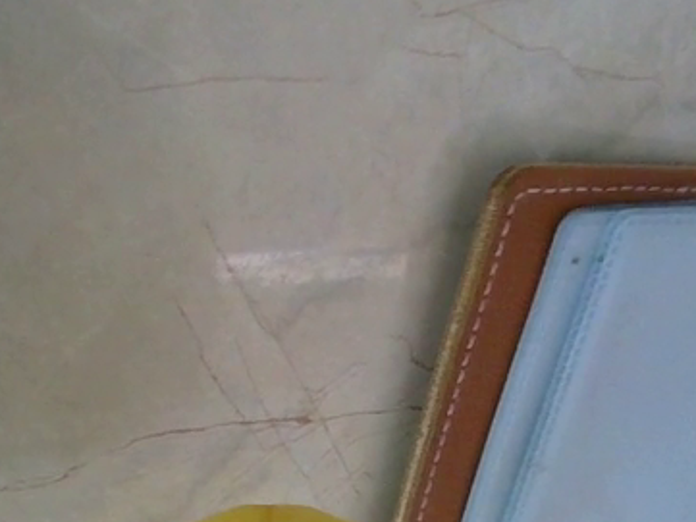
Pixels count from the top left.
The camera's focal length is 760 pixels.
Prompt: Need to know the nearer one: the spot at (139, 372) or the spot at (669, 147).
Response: Looks like the spot at (139, 372).

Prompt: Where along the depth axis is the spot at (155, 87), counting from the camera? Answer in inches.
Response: I'd estimate 3.3 inches.

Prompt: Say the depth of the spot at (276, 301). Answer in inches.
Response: Somewhere near 4.0 inches.

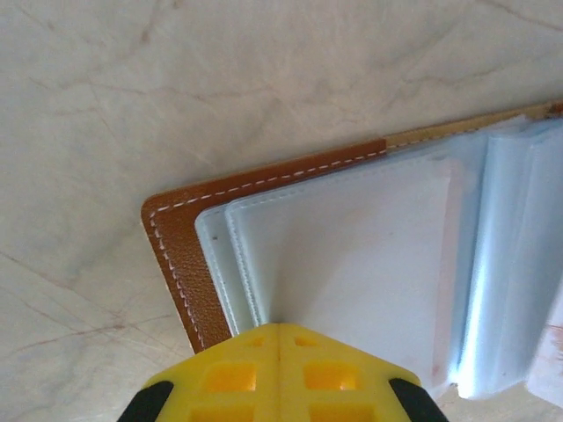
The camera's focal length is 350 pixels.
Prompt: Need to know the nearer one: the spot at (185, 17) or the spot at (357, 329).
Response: Looks like the spot at (185, 17).

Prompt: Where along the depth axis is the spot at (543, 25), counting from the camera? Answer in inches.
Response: I'd estimate 3.1 inches.

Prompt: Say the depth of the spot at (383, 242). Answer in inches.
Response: Somewhere near 3.5 inches.

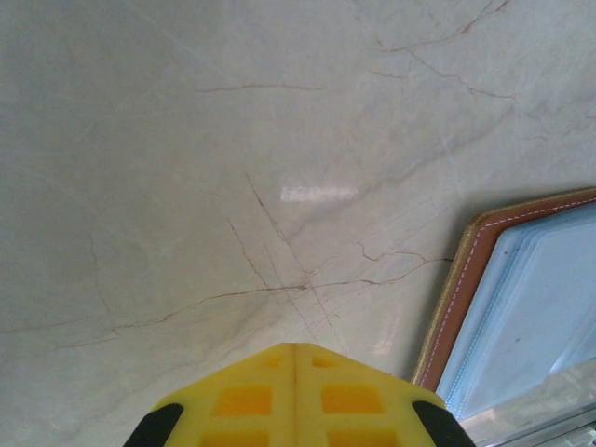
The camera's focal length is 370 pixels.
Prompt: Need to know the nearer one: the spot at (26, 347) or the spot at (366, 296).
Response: Looks like the spot at (26, 347).

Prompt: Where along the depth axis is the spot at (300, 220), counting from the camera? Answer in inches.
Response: I'd estimate 3.4 inches.

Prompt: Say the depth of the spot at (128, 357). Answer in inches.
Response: Somewhere near 3.5 inches.

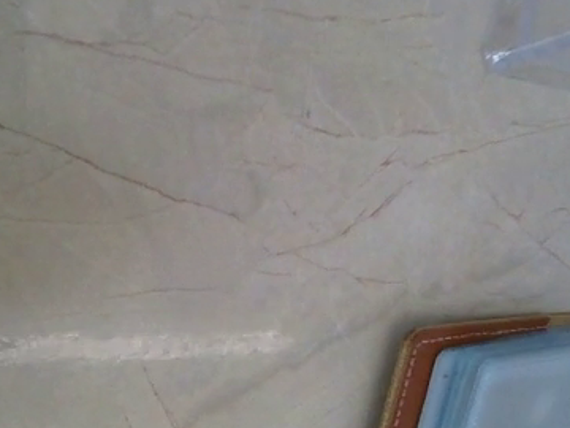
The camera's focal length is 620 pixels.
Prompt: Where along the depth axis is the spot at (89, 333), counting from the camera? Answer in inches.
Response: I'd estimate 4.8 inches.

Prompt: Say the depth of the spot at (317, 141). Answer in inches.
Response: Somewhere near 5.4 inches.

